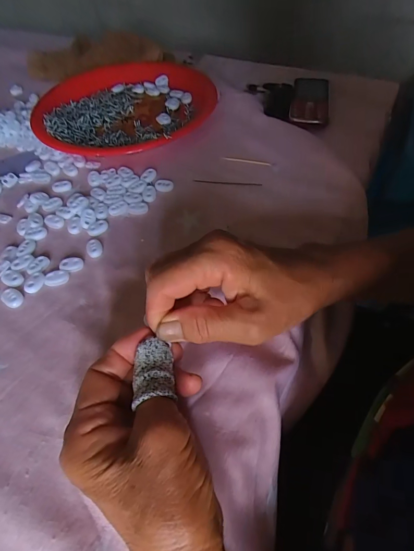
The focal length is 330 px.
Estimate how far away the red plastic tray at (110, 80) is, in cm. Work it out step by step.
Opposite edges: (30, 124), (218, 95)
Physical span ≈ 27.6 cm
Span in the image = sqrt((218 - 30)^2 + (124 - 95)^2) = 190 px
Distance = focal length * physical span / span in the image = 330 * 27.6 / 190 = 47.9 cm
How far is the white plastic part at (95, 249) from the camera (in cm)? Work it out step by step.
Opposite edges: (94, 238), (94, 258)
Physical span ≈ 2.0 cm
Span in the image = 258 - 238 = 20 px
Distance = focal length * physical span / span in the image = 330 * 2.0 / 20 = 33.0 cm
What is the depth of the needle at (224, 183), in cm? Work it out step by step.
Opposite edges: (193, 181), (262, 185)
Physical span ≈ 8.0 cm
Span in the image = sqrt((262 - 193)^2 + (185 - 181)^2) = 69 px
Distance = focal length * physical span / span in the image = 330 * 8.0 / 69 = 38.3 cm
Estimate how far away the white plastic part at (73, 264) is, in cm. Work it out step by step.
Opposite edges: (59, 265), (83, 265)
Physical span ≈ 2.4 cm
Span in the image = 83 - 59 = 24 px
Distance = focal length * physical span / span in the image = 330 * 2.4 / 24 = 33.0 cm
